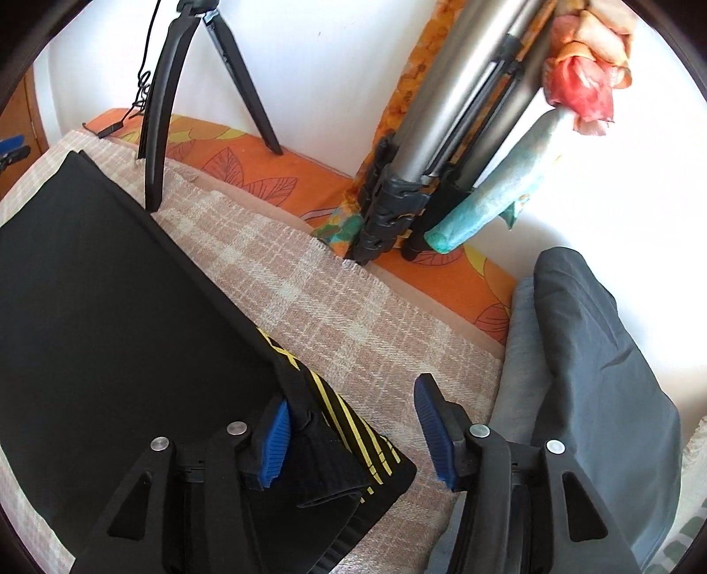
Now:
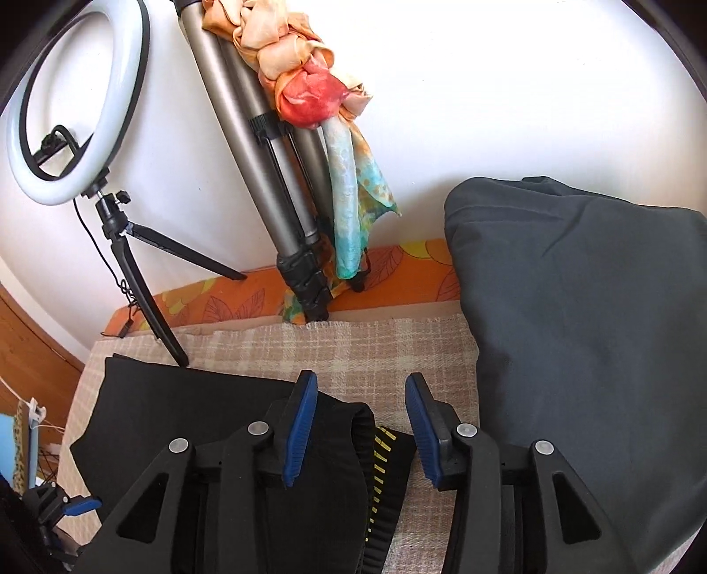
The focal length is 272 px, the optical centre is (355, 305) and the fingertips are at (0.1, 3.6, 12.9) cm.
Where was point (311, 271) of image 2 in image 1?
[409, 213]
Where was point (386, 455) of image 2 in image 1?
[385, 478]
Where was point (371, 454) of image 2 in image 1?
[367, 470]
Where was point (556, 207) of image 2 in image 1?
[619, 335]
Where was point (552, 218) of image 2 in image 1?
[614, 342]
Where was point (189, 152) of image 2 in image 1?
out of view
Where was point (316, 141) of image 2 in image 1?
[522, 106]
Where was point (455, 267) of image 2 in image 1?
[540, 321]
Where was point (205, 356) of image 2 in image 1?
[186, 212]
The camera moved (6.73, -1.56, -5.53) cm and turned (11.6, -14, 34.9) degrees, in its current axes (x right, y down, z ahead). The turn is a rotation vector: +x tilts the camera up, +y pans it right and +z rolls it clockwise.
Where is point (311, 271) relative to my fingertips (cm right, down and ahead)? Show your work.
Same point in image 1: (409, 213)
Lens distortion: small
Without the rotation = (409, 213) rotated by (-11.6, 14, -34.9) degrees = (425, 231)
Shift in x = 425 − 311 = 114 px
Pixels from centre = 425 − 355 = 70 px
Depth = (focal length × move right − pixels from centre × move ahead) ÷ shift = (272 × 6.73 − 70 × (-5.53)) ÷ 114 = (1830.56 − (-387.1)) ÷ 114 = 2217.66 ÷ 114 = 19.5 cm
Right of the camera = (x − centre x) × depth ÷ focal length = (311 − 355) × 19.5 ÷ 272 = -3.2 cm
Down from the camera = (y − centre y) × depth ÷ focal length = (271 − 305) × 19.5 ÷ 272 = -2.4 cm
From the fingertips = (right, down, depth) − fingertips = (-3.2, -2.4, 19.5) − (0.1, 3.6, 12.9) = (-3.3, -6.0, 6.6) cm
If I closed now, would that point be between the fingertips? no
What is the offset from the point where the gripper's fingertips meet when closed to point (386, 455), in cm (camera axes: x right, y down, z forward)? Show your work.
Same point in image 1: (385, 478)
Lens distortion: large, but it mostly cancels out here
Without the rotation = (385, 478) rotated by (-11.6, 14, -34.9) degrees = (608, 503)
Shift in x = 608 − 386 = 222 px
Pixels from centre = 608 − 355 = 253 px
Depth = (focal length × move right − pixels from centre × move ahead) ÷ shift = (272 × 6.73 − 253 × (-5.53)) ÷ 222 = (1830.56 − (-1399.09)) ÷ 222 = 3229.65 ÷ 222 = 14.5 cm
Right of the camera ≈ 1.9 cm
Down from the camera ≈ 9.1 cm
From the fingertips = (right, down, depth) − fingertips = (1.9, 9.1, 14.5) − (0.1, 3.6, 12.9) = (1.8, 5.5, 1.6) cm
If I closed now, would that point be between the fingertips? no
